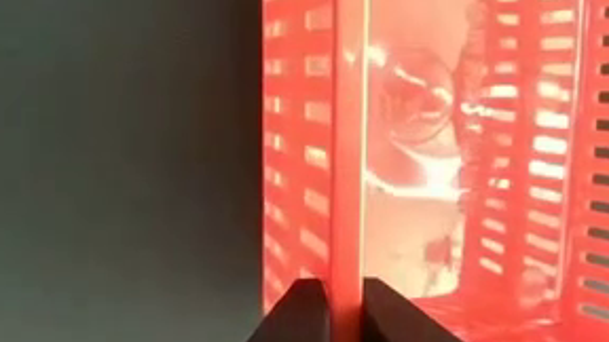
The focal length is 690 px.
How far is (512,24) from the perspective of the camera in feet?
0.599

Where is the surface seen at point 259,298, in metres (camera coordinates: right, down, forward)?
(-0.011, 0.032, 0.170)

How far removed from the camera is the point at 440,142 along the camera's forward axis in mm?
183

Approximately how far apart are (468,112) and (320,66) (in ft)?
0.310

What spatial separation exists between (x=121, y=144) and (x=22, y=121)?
0.021 metres

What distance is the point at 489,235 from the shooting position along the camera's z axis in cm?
18.8

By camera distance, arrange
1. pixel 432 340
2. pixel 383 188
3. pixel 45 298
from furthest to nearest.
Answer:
pixel 383 188 → pixel 45 298 → pixel 432 340

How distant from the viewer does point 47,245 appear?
15.0cm

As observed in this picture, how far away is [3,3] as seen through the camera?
14.3 cm

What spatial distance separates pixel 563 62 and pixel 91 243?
126 millimetres

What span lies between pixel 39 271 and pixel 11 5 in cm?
5.7

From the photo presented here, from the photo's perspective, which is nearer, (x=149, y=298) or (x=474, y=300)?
(x=149, y=298)

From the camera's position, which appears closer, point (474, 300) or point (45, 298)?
point (45, 298)

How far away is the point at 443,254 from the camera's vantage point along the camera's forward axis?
18.7 cm

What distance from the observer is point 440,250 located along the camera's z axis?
0.613 ft

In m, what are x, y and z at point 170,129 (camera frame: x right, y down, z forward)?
(-0.031, -0.009, 0.158)

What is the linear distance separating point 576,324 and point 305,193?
0.352 ft

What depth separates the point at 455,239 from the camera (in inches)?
7.39

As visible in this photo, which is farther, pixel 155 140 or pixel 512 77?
pixel 512 77

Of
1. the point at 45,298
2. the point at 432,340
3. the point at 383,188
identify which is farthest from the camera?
the point at 383,188

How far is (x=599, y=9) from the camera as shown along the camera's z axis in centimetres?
17.6

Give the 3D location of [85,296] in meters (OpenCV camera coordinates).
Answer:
(-0.050, 0.029, 0.154)

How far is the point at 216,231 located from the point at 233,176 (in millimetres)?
14
